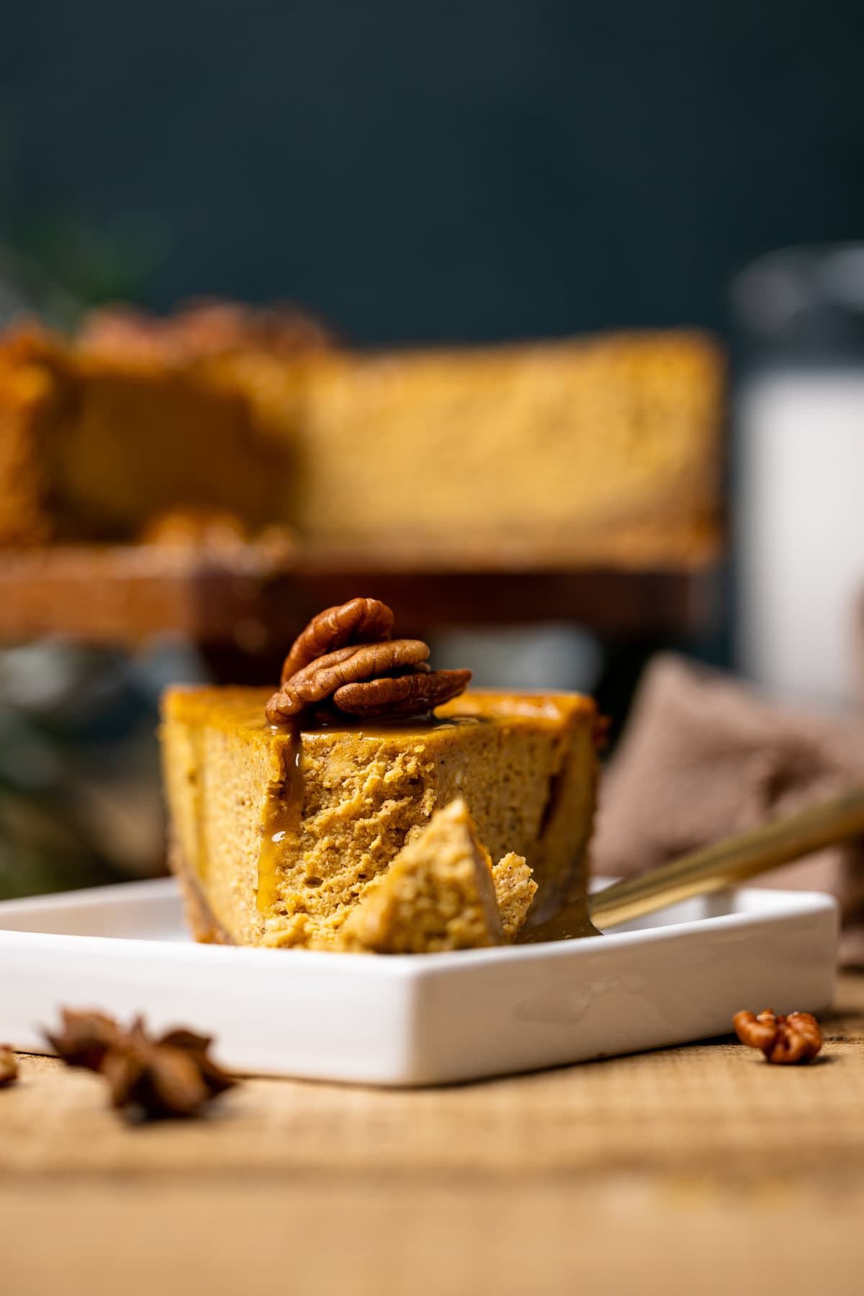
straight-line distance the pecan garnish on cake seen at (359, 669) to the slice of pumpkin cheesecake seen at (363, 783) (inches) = 0.9
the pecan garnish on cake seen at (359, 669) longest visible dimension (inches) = 1.5
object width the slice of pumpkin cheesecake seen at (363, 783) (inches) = 3.4
